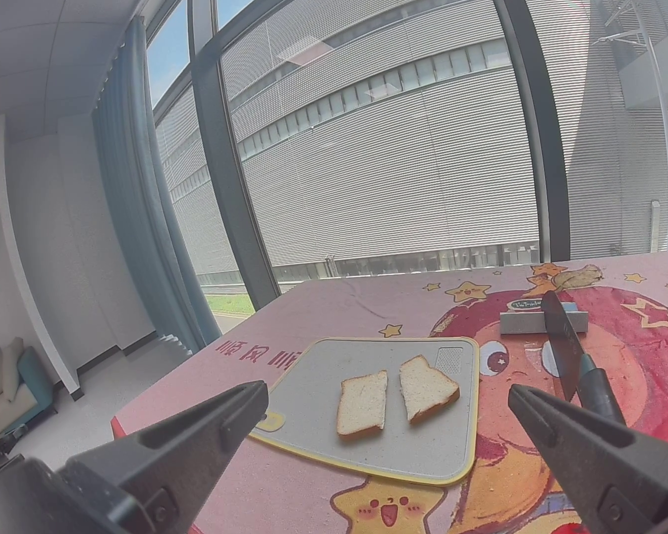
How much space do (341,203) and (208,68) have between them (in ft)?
3.73

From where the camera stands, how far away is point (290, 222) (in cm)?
135.3

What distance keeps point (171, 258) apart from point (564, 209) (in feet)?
7.05

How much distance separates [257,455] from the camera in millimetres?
236

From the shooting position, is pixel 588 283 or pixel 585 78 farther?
pixel 585 78

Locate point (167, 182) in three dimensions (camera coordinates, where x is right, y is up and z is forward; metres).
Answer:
(-1.302, 0.625, 1.813)

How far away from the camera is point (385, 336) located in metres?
0.38

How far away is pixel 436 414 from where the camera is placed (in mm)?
213

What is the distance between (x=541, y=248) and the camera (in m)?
0.72

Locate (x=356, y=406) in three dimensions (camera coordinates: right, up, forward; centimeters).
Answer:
(1.8, -14.4, 24.6)

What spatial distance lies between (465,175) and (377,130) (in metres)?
0.39

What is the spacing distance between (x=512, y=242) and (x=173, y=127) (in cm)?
219.5

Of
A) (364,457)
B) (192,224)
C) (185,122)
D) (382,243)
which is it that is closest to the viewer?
(364,457)

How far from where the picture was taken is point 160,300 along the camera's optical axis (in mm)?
2048

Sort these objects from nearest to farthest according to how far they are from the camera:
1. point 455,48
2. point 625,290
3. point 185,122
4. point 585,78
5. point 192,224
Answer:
point 625,290
point 585,78
point 455,48
point 185,122
point 192,224

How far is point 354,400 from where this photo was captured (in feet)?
0.83

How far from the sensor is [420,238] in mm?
995

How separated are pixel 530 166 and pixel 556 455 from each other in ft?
3.07

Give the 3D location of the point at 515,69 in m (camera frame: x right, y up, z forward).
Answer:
(0.547, 0.645, 0.557)

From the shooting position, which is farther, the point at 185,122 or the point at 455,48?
the point at 185,122

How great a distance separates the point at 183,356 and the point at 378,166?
229.0 cm

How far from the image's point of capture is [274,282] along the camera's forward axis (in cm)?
157.6

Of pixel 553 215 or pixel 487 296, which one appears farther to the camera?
pixel 553 215
